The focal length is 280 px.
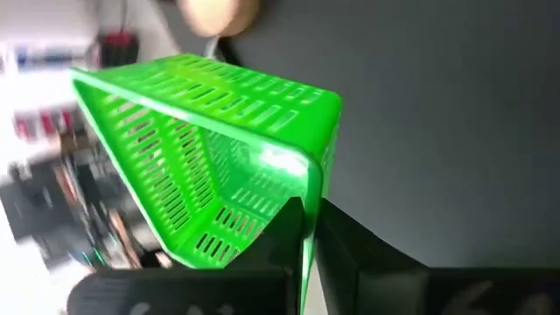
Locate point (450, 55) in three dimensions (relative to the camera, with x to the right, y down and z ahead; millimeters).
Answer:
(120, -75, 201)

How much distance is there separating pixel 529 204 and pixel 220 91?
0.220m

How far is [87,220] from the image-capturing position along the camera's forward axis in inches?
101.59

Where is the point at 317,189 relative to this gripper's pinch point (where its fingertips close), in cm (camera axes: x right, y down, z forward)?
(0.0, -1.0, -2.4)

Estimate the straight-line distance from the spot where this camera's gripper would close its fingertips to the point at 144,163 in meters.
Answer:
0.102

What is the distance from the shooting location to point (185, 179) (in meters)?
0.187

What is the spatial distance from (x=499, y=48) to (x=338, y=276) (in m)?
0.195

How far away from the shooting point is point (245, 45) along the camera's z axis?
1.219 ft

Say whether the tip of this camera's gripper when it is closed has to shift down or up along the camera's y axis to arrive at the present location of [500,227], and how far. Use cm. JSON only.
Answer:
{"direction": "down", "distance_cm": 3.1}

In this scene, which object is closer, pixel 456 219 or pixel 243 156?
pixel 243 156

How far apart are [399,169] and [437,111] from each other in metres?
0.063

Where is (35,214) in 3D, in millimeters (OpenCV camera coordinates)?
(-2042, 448, 2315)

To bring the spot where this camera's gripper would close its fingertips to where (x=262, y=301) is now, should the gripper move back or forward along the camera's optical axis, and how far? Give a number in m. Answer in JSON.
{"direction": "back", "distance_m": 0.073}

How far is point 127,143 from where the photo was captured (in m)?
0.148

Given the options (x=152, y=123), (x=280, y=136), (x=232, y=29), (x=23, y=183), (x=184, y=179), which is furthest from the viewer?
(x=23, y=183)

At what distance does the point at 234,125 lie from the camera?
0.092 meters

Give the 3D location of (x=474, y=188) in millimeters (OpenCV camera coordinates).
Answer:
(148, 22, 217)

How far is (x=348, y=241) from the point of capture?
70 mm

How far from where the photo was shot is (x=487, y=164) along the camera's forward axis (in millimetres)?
206

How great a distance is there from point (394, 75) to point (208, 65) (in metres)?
0.161

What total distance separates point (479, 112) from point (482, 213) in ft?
0.262

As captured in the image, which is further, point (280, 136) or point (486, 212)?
point (486, 212)

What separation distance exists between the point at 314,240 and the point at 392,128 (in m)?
0.188

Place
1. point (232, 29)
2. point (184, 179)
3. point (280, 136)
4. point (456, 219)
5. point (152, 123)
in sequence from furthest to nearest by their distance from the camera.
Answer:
1. point (232, 29)
2. point (456, 219)
3. point (184, 179)
4. point (152, 123)
5. point (280, 136)

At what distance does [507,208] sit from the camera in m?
0.205

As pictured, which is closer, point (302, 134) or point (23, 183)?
point (302, 134)

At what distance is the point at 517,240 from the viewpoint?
207mm
